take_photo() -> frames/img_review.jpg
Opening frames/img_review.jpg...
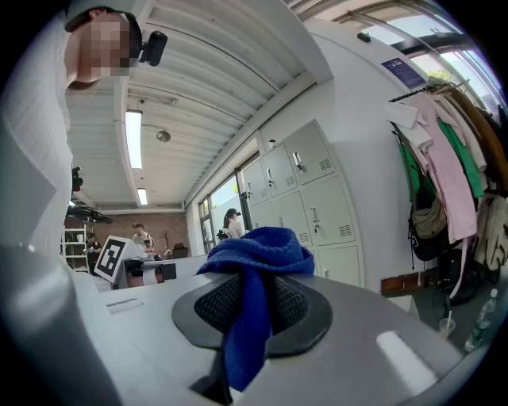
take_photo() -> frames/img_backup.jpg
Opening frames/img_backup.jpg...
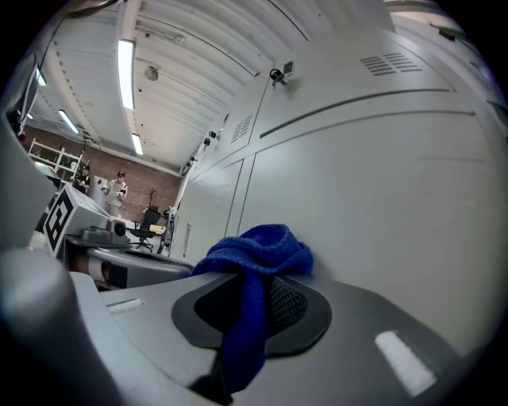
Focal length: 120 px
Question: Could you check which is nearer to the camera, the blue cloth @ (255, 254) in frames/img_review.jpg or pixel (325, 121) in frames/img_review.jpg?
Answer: blue cloth @ (255, 254) in frames/img_review.jpg

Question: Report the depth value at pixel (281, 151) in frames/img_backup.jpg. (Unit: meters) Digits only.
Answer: 0.14

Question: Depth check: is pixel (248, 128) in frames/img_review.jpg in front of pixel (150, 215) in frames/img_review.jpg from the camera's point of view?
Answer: yes

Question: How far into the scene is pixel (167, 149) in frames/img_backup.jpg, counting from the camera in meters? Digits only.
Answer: 3.00

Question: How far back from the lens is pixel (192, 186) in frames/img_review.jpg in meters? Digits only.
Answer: 3.66

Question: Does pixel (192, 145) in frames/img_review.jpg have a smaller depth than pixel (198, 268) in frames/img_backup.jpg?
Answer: no

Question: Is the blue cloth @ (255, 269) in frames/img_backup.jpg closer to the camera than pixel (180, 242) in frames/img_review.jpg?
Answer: yes

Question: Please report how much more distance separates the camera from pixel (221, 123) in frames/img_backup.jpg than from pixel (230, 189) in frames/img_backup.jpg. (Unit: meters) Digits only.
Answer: 0.24

